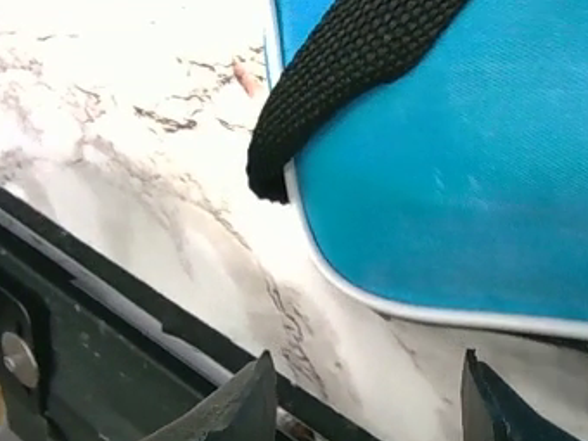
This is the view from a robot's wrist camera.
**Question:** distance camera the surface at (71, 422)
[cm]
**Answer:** 34.6 cm

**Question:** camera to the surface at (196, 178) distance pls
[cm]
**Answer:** 22.6 cm

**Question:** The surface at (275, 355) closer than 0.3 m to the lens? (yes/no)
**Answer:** yes

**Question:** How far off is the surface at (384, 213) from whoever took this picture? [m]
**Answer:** 0.131 m

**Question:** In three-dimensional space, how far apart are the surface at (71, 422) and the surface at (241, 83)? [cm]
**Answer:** 22.3 cm

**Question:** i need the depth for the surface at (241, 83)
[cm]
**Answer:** 20.0 cm

